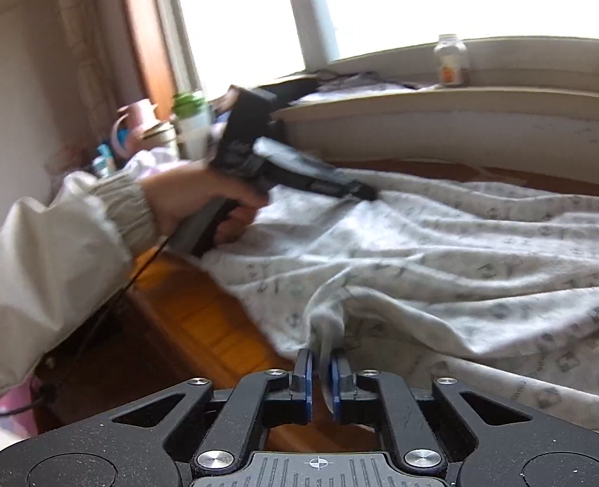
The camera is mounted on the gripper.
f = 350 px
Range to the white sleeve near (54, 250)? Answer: Roughly 10.1 inches
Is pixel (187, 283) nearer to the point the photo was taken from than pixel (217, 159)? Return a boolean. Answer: False
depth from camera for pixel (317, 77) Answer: Roughly 26.2 inches
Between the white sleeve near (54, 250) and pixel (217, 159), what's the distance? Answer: Roughly 6.7 inches
